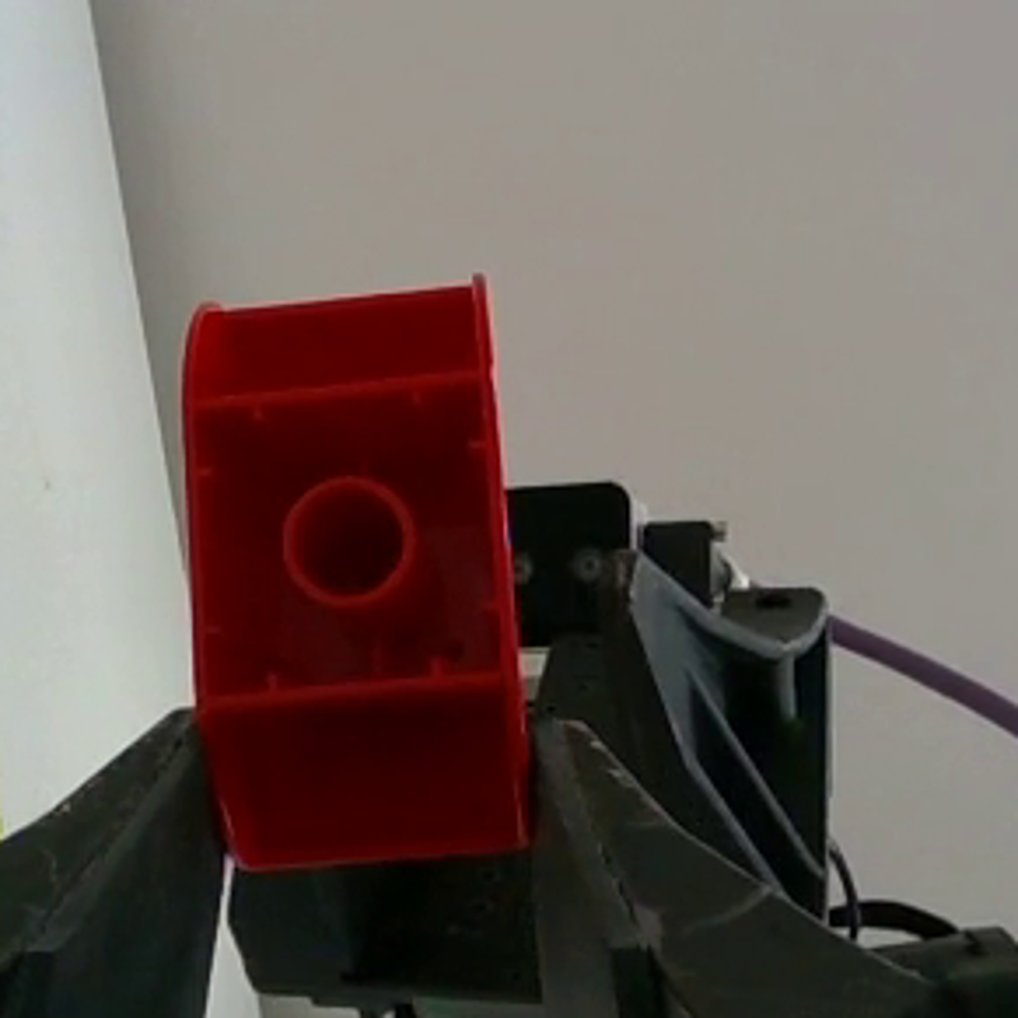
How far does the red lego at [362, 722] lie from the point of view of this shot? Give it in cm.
13.5 centimeters

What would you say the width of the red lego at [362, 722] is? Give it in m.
0.031 meters

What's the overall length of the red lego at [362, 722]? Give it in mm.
59 millimeters

